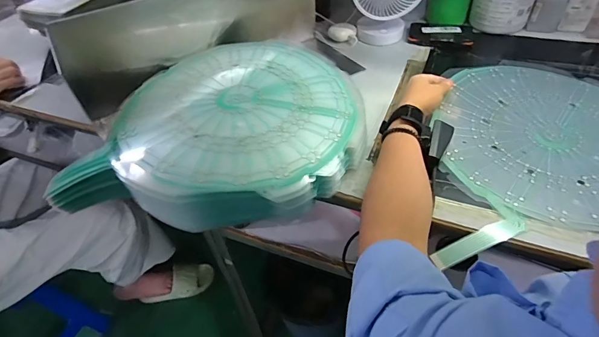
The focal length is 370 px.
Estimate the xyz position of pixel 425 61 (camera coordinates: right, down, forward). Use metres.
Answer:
(0.252, -0.215, 0.732)

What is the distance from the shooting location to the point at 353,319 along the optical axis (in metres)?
0.286

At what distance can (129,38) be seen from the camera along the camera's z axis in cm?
65.5

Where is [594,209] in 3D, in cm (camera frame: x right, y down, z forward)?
(35.8, 5.0, 44.4)

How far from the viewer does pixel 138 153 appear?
459mm

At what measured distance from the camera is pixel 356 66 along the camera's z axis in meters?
0.723

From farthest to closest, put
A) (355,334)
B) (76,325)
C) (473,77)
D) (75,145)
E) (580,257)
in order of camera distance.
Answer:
(76,325)
(75,145)
(473,77)
(580,257)
(355,334)

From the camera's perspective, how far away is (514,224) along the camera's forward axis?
44.1 centimetres

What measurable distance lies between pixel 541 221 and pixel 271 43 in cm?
49.6

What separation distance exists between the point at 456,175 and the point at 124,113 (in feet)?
1.608

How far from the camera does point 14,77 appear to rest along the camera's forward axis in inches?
29.40

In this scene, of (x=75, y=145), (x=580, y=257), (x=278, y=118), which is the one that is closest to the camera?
(x=580, y=257)

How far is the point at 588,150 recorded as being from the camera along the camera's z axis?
1.692 ft

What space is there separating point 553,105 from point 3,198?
1.305 m

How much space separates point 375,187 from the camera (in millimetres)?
444

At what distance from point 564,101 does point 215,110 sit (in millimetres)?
555

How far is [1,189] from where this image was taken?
1008 millimetres

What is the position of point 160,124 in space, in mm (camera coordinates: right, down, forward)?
(-193, -61, 506)

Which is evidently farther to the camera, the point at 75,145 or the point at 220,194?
the point at 75,145

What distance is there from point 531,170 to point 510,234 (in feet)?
0.393

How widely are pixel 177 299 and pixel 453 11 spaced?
121.3 centimetres

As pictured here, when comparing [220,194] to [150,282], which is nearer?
[220,194]

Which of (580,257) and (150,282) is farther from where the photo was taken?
(150,282)
